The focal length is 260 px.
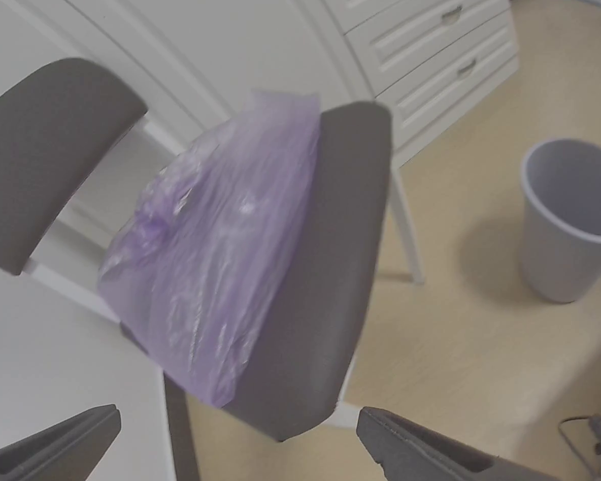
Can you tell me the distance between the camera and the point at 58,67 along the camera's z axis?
28.9 centimetres

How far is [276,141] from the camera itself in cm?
26.1

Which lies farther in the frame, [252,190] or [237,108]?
[237,108]

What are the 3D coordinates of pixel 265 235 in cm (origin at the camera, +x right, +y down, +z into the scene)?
(-2.5, -0.3, 18.6)

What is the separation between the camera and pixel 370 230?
21.7 centimetres

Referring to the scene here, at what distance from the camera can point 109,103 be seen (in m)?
0.36

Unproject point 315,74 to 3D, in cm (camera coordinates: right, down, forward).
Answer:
(5.0, -39.0, 58.7)

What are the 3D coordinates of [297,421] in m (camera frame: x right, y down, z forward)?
(0.003, 0.112, 0.142)

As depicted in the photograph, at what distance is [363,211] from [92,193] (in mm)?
589

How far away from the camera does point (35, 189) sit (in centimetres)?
25.4

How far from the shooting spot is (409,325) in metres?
0.56

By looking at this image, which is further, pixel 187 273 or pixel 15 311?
pixel 15 311

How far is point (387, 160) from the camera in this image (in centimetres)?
27.2

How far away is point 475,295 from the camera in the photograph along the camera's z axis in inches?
20.96

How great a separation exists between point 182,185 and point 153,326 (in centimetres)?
26.6

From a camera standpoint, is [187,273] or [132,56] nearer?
[187,273]

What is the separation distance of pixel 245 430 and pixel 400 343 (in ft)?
1.45

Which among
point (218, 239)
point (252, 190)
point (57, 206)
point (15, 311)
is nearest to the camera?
point (218, 239)

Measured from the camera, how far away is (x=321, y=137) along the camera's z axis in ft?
1.03

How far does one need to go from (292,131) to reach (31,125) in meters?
0.39

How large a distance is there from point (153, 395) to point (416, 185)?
3.298ft

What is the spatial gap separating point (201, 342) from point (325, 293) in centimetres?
9.3

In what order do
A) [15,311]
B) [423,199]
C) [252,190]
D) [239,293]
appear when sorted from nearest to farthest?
[239,293], [252,190], [15,311], [423,199]
